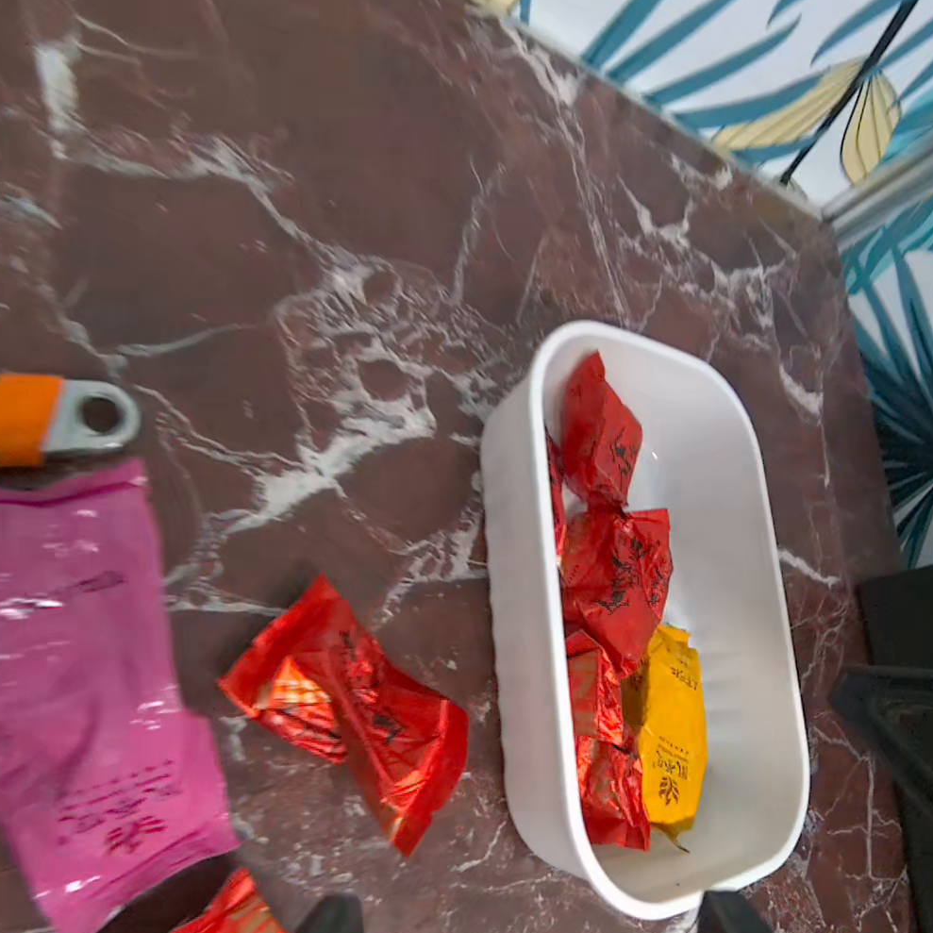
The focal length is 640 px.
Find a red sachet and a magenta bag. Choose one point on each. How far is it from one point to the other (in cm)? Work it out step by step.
Red sachet: at (313, 682), depth ≈ 23.9 cm
Magenta bag: at (36, 568), depth ≈ 17.3 cm
Offset across the image ≈ 6.7 cm
Depth offset = 23.9 - 17.3 = 6.6 cm
Straight-line distance = √(offset across the image² + depth offset²) = √(6.7² + 6.6²) = 9.4 cm
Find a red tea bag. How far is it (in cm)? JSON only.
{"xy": [602, 434], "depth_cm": 30.4}
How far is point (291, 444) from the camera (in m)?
0.269
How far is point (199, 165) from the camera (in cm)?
26.9
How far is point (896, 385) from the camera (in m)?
0.661
